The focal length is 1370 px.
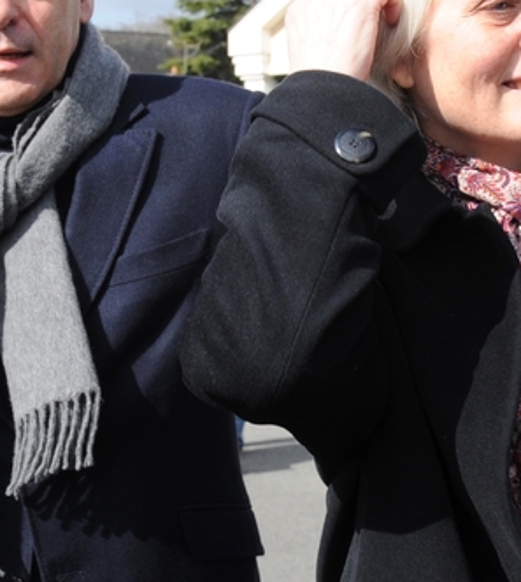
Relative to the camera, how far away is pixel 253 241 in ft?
5.41

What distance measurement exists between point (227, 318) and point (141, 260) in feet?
1.64

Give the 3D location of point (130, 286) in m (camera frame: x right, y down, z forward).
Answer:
(-0.20, -0.01, 2.11)

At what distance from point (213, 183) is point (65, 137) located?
252mm

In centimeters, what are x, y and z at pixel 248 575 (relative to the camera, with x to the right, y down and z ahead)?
(-2, 46, 220)

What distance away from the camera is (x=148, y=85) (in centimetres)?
231

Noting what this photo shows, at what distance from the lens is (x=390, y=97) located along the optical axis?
1.81 m

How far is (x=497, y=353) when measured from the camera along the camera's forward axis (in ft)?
5.55

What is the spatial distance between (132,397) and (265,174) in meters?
0.54

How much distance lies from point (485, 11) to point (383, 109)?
0.21 meters

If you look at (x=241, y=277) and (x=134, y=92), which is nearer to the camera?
(x=241, y=277)

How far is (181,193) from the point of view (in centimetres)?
217

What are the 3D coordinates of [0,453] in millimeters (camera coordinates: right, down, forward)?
(-404, 252, 2140)

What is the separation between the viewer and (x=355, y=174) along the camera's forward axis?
5.36 ft

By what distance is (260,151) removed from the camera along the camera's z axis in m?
1.69

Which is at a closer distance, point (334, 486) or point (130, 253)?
point (334, 486)

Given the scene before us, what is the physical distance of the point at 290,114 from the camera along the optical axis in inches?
66.1

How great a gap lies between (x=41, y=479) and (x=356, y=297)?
68cm

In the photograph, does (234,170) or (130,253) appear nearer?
(234,170)

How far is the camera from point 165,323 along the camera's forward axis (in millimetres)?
2120

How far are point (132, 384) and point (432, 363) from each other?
0.56 meters
